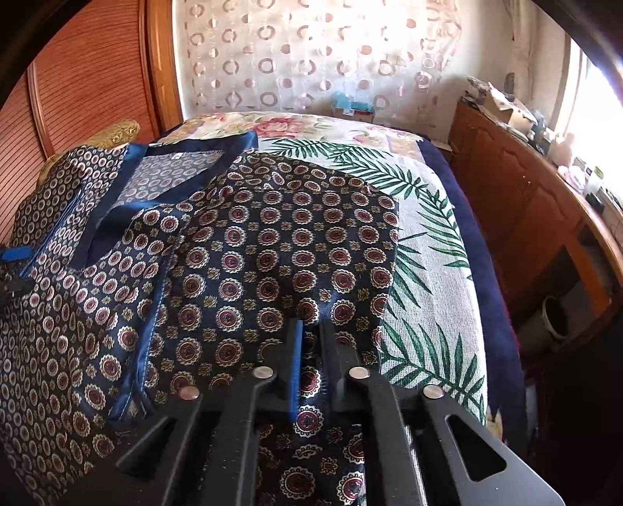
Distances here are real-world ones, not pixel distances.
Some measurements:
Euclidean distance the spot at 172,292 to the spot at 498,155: 62.9 in
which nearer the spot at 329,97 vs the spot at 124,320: the spot at 124,320
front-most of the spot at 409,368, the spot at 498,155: the spot at 409,368
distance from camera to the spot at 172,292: 5.4 in
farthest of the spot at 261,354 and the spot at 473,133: the spot at 473,133
